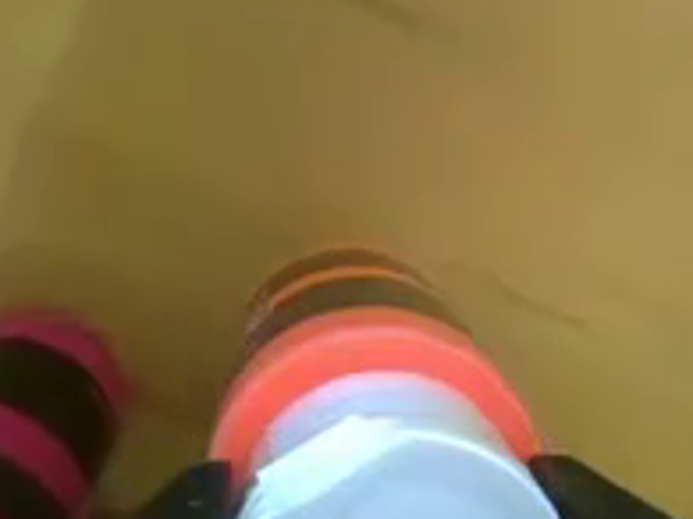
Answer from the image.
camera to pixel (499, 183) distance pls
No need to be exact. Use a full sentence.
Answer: The z-distance from the camera to pixel (499, 183) is 8 inches.
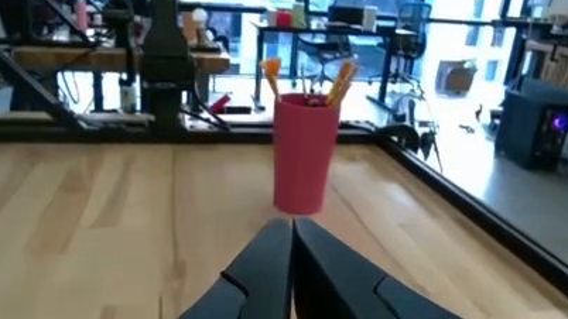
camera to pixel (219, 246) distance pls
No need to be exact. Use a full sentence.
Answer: The z-distance from the camera to pixel (219, 246) is 18 inches.
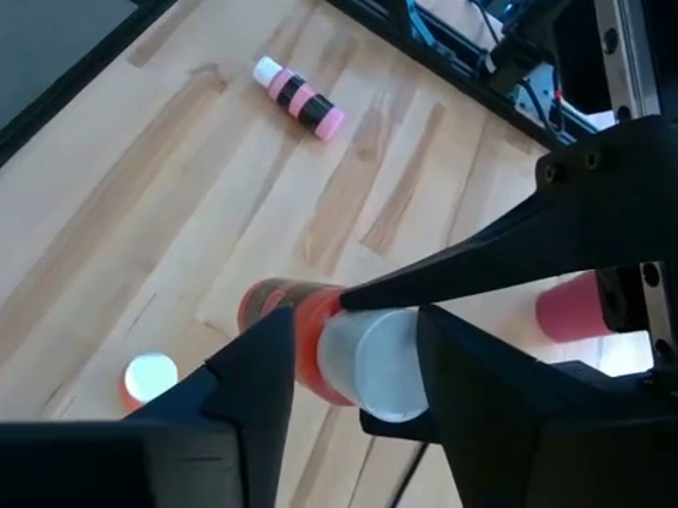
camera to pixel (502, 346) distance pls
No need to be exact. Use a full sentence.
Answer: The z-distance from the camera to pixel (502, 346) is 3 inches.
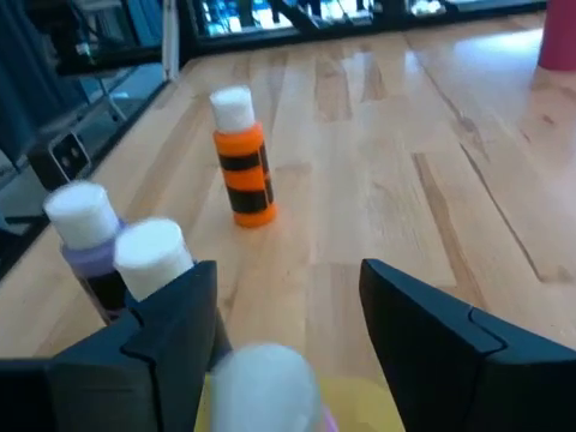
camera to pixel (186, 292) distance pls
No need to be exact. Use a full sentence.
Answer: The z-distance from the camera to pixel (186, 292) is 3 inches.
